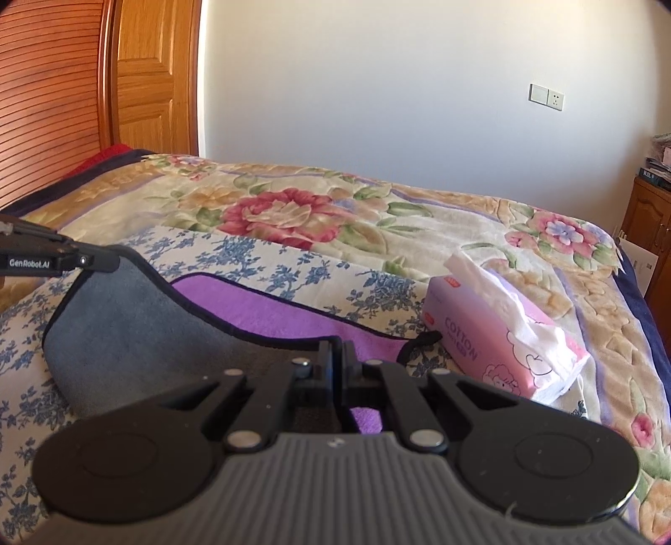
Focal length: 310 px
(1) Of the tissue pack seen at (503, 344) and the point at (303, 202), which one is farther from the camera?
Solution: The point at (303, 202)
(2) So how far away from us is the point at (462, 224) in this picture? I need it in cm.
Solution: ~58.7 cm
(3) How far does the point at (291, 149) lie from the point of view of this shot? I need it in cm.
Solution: ~157.9 cm
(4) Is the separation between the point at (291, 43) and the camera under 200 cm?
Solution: Yes
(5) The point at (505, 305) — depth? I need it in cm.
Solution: ~21.1 cm
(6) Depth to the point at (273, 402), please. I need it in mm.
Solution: ~70 mm
